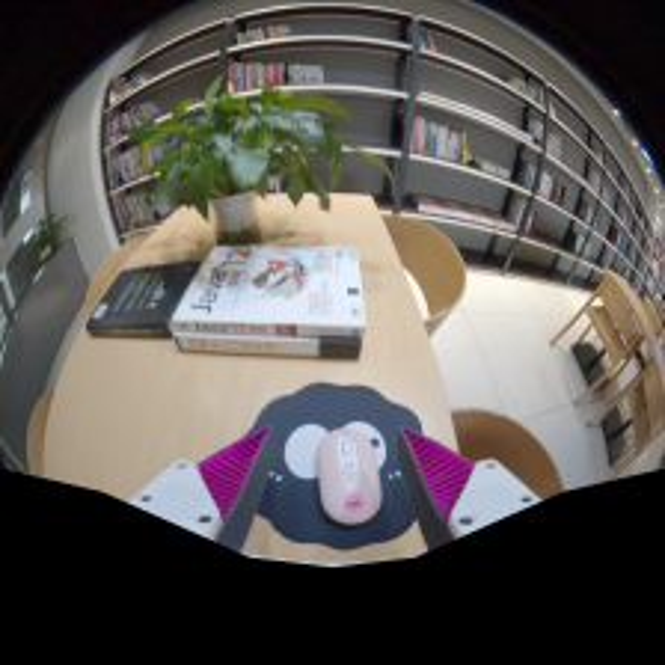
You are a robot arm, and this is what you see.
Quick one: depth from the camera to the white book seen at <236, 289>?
354 mm
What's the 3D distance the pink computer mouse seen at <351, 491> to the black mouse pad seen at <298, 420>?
109 mm
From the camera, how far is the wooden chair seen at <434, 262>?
664 mm
